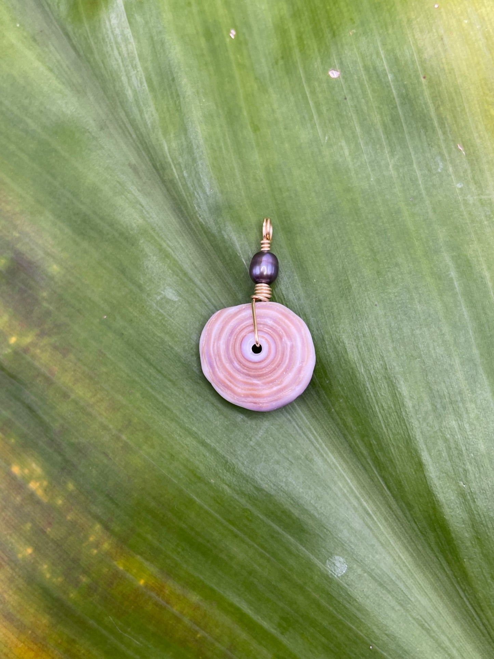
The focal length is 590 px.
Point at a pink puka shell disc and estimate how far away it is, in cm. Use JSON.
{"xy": [260, 368], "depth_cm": 9.8}
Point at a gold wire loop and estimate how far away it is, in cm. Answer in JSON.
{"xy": [262, 288], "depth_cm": 9.7}
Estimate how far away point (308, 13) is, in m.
0.104
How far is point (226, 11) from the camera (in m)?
0.104
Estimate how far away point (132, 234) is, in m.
0.100
